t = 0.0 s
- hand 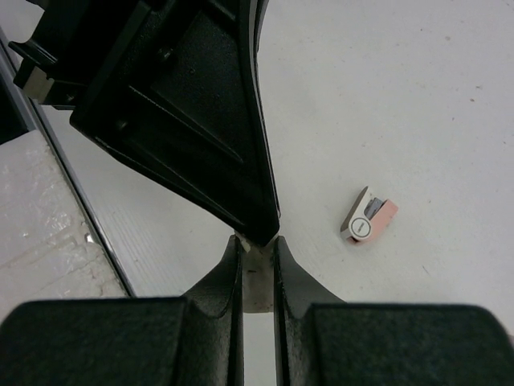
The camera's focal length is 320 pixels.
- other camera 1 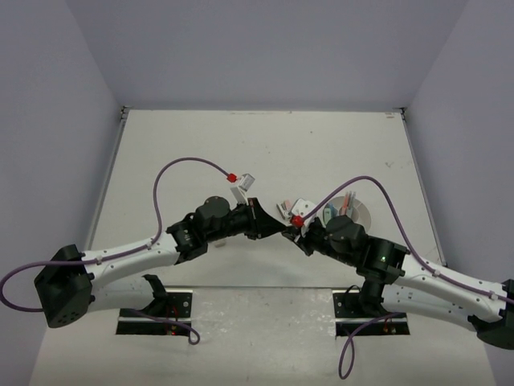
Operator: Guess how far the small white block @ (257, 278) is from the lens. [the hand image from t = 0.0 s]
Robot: 15.2 cm.
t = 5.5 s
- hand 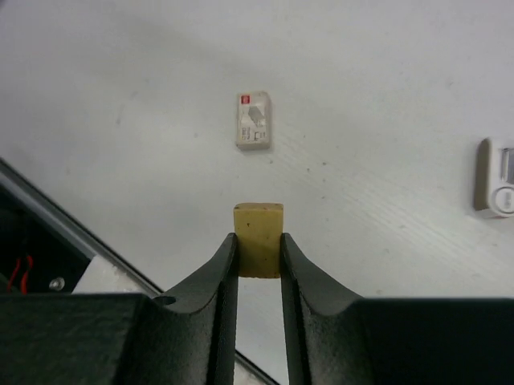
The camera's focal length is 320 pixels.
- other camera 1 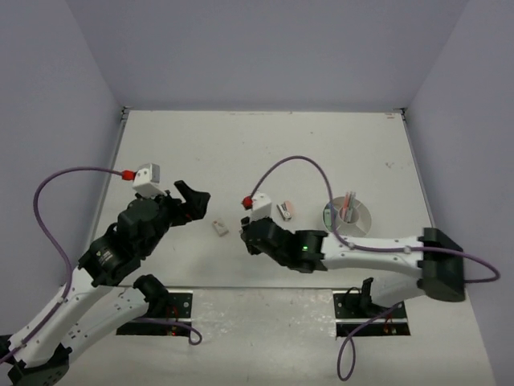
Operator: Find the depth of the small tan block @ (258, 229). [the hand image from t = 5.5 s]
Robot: 14.0 cm.
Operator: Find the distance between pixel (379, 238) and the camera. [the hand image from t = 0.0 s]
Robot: 35.3 cm.
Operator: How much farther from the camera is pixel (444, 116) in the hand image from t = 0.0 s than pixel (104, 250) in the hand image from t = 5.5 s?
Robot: 8.7 cm.
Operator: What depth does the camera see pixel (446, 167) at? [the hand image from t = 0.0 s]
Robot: 39.2 cm.
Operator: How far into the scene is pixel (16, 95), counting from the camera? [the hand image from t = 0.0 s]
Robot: 36.2 cm.
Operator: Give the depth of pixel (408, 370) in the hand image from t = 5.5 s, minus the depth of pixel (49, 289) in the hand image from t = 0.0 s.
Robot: -26.7 cm.
